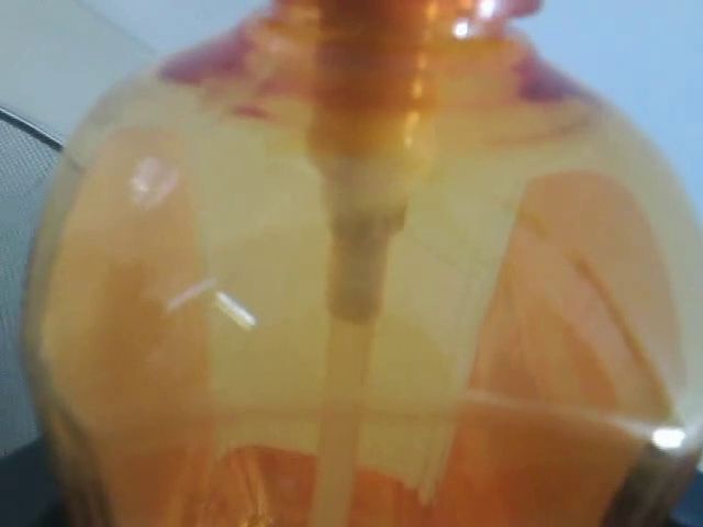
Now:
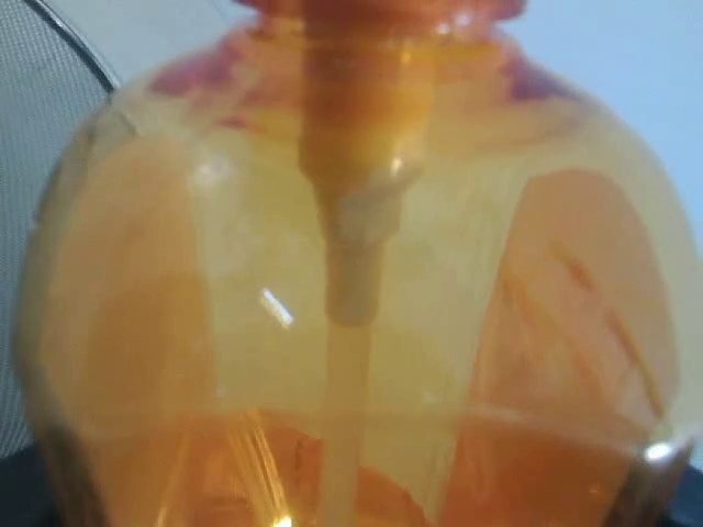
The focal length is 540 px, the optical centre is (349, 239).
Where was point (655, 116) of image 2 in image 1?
[622, 78]
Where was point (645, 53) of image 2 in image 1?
[595, 21]
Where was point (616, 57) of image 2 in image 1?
[569, 32]
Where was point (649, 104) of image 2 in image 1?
[613, 68]
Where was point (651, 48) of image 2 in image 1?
[601, 15]
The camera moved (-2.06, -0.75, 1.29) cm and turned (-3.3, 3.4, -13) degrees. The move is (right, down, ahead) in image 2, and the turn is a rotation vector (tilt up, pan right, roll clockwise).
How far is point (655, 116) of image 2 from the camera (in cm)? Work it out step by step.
In image 1: (622, 78)
Lens distortion: small
Without the rotation = (622, 78) rotated by (3.3, -3.4, 13) degrees = (619, 111)
Parallax in x = 619 - 655 = -36 px
Pixels from centre = 619 - 349 = 270 px
Depth = (focal length * move right - pixels from centre * move ahead) / parallax = (540 * (-2.06) - 270 * 1.29) / (-36) = (-1112.4 - 348.3) / (-36) = -1460.7 / (-36) = 40.6 cm
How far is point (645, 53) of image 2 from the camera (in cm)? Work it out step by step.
In image 1: (595, 21)
Lens distortion: small
Without the rotation = (595, 21) rotated by (3.3, -3.4, 13) degrees = (608, 49)
Parallax in x = 608 - 645 = -37 px
Pixels from centre = 608 - 349 = 259 px
Depth = (focal length * move right - pixels from centre * move ahead) / parallax = (540 * (-2.06) - 259 * 1.29) / (-37) = (-1112.4 - 334.11) / (-37) = -1446.51 / (-37) = 39.1 cm
